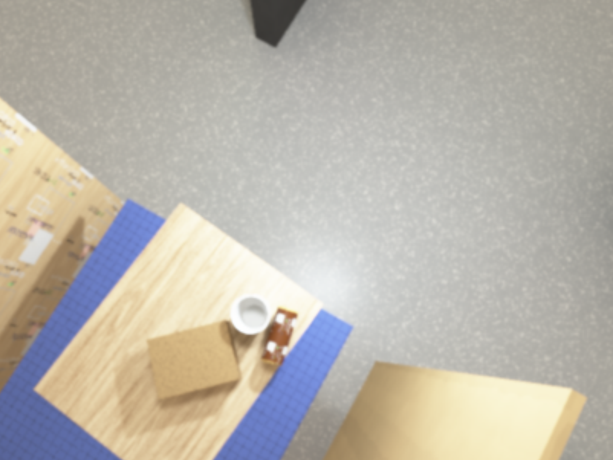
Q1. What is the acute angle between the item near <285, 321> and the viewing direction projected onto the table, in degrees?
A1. 14

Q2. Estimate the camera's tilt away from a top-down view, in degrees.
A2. 15

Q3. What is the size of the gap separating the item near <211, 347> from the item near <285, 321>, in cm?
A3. 5.6

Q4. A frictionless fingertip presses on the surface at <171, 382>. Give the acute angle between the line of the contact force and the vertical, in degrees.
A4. 0

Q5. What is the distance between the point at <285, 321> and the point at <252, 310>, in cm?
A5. 9.8

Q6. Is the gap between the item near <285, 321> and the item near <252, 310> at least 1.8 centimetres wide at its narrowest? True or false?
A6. false

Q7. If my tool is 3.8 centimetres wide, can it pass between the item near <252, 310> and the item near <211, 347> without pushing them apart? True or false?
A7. false

